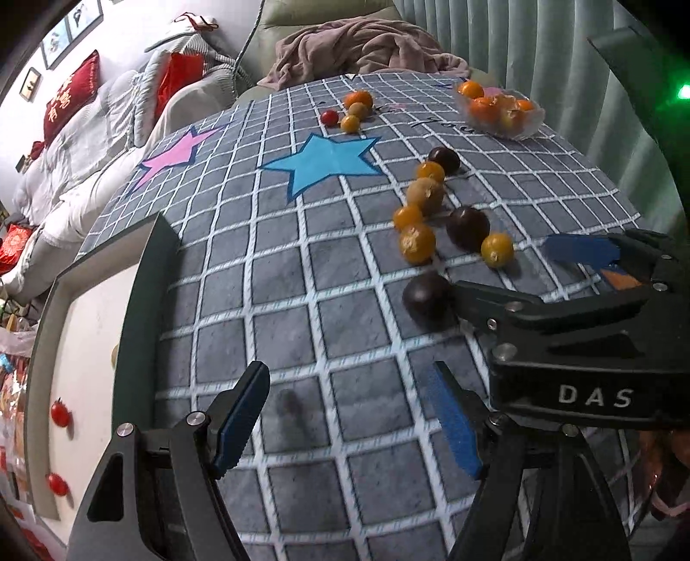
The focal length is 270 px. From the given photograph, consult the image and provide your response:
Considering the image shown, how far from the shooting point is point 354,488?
9.6cm

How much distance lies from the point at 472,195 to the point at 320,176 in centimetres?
13.0

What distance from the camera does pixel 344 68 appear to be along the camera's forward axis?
67.4 centimetres

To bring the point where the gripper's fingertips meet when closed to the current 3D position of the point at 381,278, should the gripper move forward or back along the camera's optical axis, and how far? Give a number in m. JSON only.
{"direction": "forward", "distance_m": 0.022}

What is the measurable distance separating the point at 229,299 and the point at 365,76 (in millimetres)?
537

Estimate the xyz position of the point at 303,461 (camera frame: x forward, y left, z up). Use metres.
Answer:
(0.104, 0.021, -0.077)

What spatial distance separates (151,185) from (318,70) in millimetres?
695

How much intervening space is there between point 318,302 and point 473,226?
0.10 metres

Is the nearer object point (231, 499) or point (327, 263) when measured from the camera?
point (231, 499)

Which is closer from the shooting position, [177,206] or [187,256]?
[187,256]

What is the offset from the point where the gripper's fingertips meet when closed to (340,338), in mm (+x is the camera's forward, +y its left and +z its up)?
(5, 3, 12)

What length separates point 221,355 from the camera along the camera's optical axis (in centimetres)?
13.7

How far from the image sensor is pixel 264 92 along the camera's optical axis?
2.112 feet

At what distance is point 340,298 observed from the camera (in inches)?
5.84

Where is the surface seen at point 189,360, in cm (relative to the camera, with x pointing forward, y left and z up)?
(13.7, 9.6, -3.9)

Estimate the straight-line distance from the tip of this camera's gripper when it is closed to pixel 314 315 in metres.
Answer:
0.03

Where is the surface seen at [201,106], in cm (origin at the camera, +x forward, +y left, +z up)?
(61.3, 48.5, 62.3)

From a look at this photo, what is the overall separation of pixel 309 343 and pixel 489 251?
0.377 ft

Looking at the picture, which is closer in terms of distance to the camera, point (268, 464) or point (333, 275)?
point (268, 464)

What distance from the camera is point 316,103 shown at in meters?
0.35

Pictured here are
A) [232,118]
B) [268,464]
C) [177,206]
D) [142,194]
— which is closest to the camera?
[268,464]

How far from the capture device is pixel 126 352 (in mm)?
111

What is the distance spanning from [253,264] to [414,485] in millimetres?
159

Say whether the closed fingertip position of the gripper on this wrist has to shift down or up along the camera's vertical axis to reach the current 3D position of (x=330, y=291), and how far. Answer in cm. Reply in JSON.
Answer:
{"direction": "up", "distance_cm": 3.7}

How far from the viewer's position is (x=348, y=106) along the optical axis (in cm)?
28.6

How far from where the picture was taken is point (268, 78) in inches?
25.98

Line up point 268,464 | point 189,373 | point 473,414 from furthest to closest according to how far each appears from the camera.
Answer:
point 189,373, point 268,464, point 473,414
